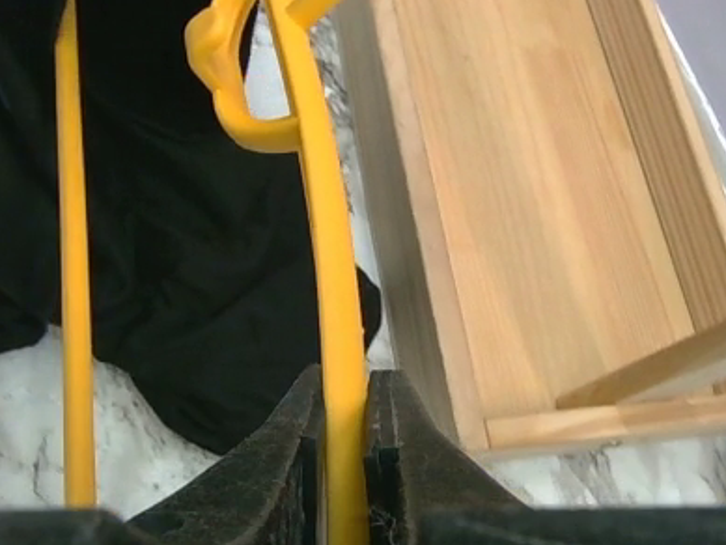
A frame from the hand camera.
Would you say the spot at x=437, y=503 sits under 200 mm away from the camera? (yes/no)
Yes.
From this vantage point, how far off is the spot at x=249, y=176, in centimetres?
37.9 cm.
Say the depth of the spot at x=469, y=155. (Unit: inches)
The camera is 18.8 in from the spot at x=469, y=155.
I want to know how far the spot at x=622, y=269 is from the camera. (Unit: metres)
It's roughly 0.484 m from the lens.
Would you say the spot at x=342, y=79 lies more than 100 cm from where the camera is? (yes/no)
No.
